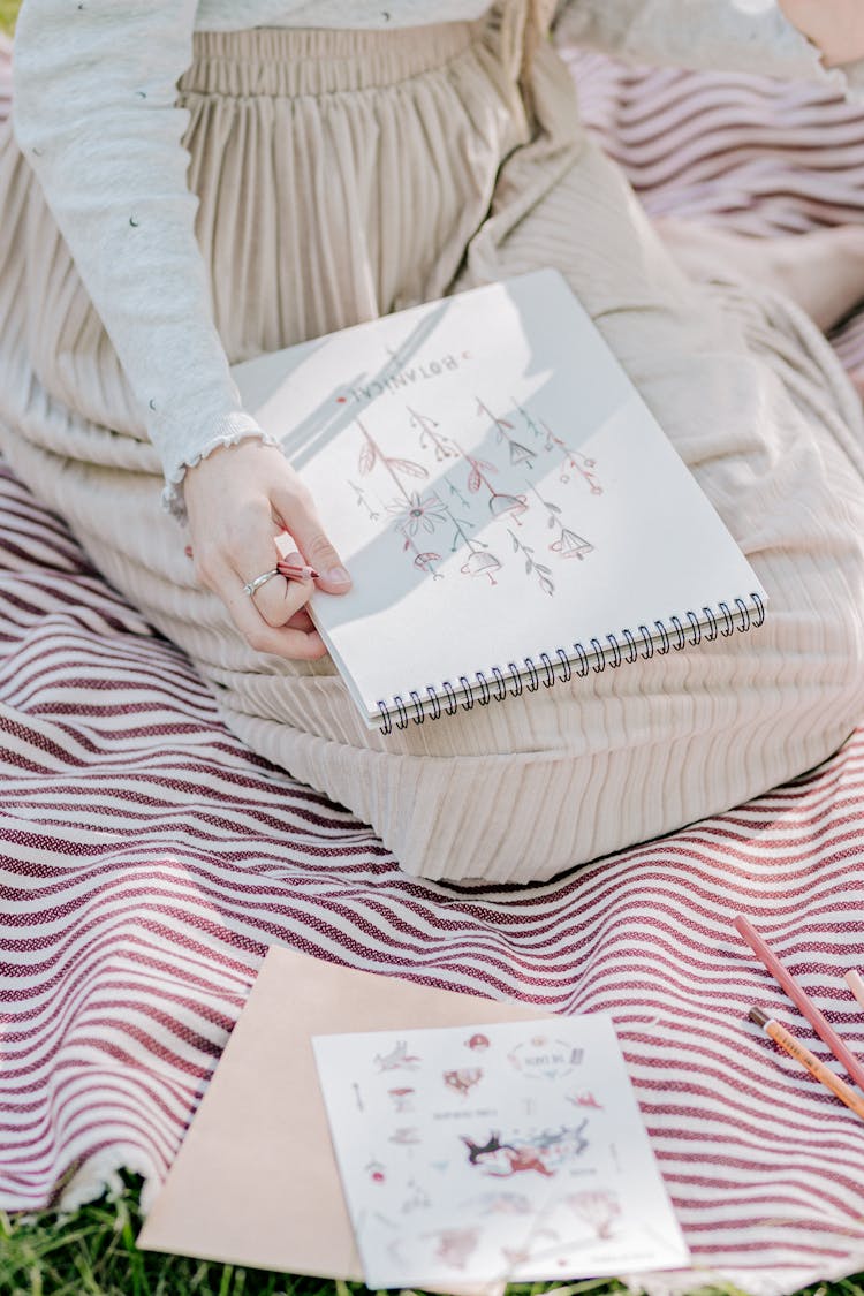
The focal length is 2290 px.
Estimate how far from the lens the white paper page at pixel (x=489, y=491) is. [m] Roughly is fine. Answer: 1.3 metres
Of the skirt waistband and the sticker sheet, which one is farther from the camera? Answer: the skirt waistband
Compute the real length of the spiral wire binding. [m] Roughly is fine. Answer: 0.2 metres
